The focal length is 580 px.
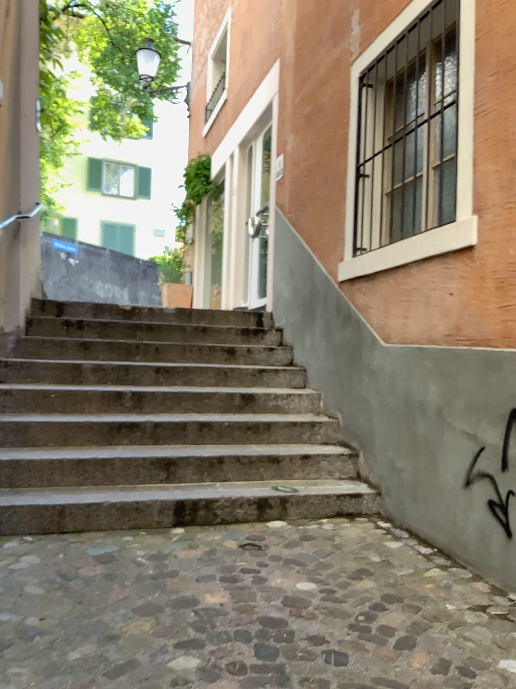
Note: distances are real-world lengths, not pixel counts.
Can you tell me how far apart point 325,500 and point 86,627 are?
5.52 ft

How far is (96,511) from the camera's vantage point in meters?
2.90

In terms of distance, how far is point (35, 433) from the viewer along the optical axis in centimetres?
344

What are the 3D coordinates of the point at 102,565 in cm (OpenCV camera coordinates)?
(-66, 93, 242)

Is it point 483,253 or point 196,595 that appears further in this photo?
point 483,253

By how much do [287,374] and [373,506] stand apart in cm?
149

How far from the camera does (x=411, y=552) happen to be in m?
2.69

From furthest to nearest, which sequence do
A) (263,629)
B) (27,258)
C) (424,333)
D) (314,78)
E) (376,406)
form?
(314,78) → (27,258) → (376,406) → (424,333) → (263,629)

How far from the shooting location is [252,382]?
4.35 m

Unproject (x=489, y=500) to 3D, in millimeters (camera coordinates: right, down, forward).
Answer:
(959, 658, 2408)

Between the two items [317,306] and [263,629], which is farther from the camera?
[317,306]

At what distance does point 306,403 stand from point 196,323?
135cm

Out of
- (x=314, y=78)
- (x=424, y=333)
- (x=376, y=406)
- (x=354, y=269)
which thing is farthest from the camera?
(x=314, y=78)

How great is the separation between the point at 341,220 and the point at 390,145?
0.67 m

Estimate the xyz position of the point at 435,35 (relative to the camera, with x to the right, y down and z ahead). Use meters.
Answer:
(0.99, -1.72, 3.24)

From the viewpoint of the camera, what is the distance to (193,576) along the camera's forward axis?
234cm

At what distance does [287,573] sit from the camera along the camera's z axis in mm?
2404

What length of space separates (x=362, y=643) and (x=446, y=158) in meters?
2.42

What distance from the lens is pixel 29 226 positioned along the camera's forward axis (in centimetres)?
427

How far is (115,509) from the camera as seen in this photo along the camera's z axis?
294 centimetres

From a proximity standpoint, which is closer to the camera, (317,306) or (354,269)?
(354,269)

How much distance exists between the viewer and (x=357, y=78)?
3801 mm

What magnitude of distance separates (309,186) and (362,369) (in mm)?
1780
